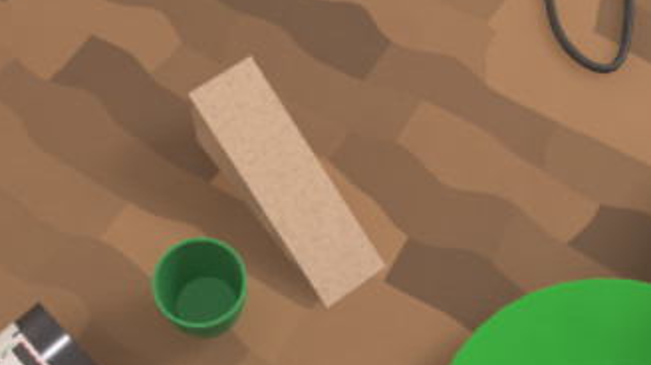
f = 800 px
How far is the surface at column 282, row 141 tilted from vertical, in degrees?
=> 68 degrees.
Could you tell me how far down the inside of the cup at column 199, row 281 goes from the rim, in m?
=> 0.041 metres.
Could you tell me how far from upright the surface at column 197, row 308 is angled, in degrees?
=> 90 degrees.
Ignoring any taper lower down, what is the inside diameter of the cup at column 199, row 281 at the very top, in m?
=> 0.042 metres.
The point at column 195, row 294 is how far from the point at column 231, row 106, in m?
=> 0.102 metres.
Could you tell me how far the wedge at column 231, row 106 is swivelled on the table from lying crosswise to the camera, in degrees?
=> 53 degrees.
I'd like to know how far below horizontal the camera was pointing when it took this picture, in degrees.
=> 64 degrees.
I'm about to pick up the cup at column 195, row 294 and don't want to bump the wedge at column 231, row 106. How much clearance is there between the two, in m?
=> 0.032 metres.
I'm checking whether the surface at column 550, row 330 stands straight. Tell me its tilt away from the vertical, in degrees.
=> 62 degrees.
